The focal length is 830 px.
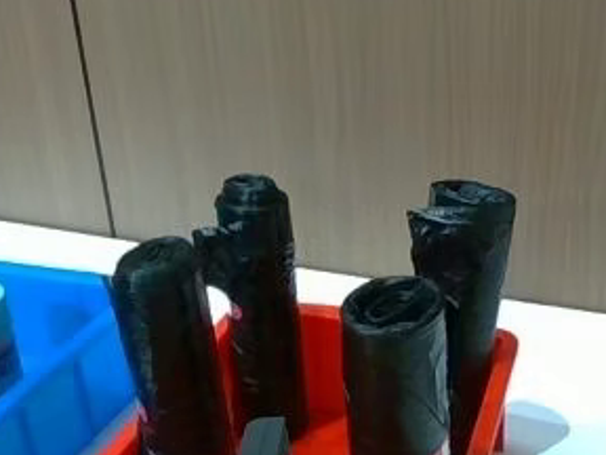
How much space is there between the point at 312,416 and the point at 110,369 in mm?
128

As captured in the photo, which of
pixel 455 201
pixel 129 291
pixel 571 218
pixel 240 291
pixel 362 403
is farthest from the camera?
pixel 571 218

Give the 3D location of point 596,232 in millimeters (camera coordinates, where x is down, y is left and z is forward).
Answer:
(5, -216, 590)

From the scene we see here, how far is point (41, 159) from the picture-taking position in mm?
807

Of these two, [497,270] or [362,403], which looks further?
[497,270]

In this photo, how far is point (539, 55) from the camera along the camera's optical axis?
1.820 ft

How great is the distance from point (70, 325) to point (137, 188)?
201mm

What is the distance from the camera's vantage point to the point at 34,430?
0.484m

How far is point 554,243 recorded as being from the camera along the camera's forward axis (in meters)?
0.609

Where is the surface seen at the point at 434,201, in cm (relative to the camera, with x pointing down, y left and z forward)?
(-1.4, -6.9, 43.1)

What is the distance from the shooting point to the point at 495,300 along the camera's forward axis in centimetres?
42.9

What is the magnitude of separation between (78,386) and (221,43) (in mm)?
291

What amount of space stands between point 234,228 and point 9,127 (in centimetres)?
43.1

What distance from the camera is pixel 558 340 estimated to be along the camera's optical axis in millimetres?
588

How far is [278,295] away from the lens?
0.474m

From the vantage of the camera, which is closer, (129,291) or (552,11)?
(129,291)

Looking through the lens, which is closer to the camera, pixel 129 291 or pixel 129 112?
pixel 129 291

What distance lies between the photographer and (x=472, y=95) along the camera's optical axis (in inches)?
23.25

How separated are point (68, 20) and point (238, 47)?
16.2 cm

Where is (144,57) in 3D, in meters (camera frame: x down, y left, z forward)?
(-0.142, 0.129, 0.710)

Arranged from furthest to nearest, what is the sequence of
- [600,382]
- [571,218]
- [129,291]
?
[571,218]
[600,382]
[129,291]

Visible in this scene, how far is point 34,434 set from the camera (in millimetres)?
484

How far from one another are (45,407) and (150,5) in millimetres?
341
